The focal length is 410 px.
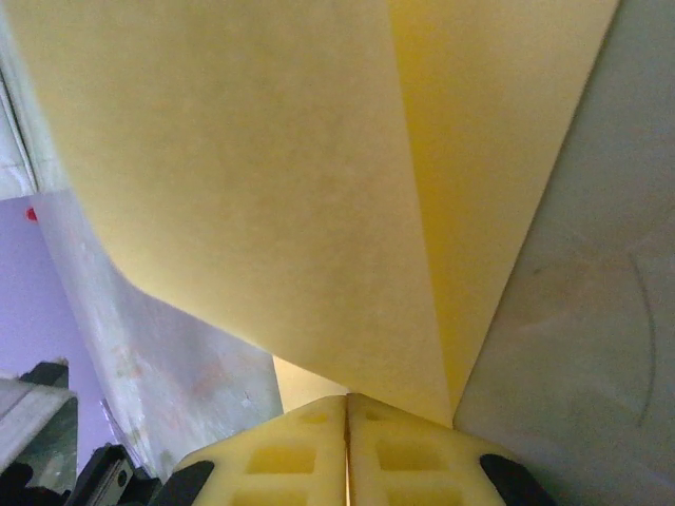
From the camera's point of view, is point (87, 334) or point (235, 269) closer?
point (235, 269)

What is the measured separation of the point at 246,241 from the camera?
88 millimetres

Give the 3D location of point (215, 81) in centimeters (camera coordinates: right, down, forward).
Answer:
(-2.3, -3.2, 7.6)

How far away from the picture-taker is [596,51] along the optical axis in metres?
0.041

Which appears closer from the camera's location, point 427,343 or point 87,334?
point 427,343

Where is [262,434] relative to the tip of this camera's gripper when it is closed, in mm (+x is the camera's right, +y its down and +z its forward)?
(-16, -5, -21)

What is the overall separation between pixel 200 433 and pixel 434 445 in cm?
18.5

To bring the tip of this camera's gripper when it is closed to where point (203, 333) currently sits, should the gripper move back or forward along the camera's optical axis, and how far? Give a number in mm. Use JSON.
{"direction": "forward", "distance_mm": 71}

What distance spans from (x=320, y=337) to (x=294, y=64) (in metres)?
0.053

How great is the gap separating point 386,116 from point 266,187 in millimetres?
29

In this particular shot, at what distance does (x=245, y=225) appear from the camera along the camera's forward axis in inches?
3.39

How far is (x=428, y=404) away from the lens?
0.248 feet

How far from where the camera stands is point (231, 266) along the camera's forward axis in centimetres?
9.5

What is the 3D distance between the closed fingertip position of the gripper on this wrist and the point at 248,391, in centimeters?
6.4

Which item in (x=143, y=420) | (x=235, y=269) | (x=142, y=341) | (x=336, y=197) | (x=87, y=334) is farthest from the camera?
(x=87, y=334)

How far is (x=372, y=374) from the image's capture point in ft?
0.270

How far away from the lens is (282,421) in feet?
0.254

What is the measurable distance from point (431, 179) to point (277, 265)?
39 millimetres

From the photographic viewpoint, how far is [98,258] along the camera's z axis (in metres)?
0.288

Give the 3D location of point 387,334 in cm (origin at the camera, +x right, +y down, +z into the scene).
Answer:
(0.9, 1.5, 7.5)

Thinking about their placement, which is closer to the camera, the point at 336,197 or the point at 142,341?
the point at 336,197

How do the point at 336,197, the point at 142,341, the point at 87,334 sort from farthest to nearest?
1. the point at 87,334
2. the point at 142,341
3. the point at 336,197

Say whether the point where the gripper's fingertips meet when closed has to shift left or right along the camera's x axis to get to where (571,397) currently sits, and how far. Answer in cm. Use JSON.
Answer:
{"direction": "right", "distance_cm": 2.9}

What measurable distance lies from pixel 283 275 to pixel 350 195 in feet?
0.085

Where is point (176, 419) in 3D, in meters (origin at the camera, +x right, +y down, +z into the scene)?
(-0.102, 0.103, 0.254)

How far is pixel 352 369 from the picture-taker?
3.36 inches

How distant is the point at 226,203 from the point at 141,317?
7.24 inches
